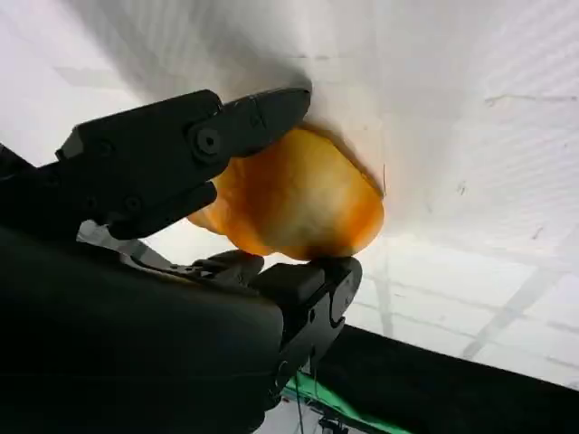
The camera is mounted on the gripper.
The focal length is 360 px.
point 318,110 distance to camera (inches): 5.8
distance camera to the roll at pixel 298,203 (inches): 5.6
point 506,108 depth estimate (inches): 4.5
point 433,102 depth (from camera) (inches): 4.8
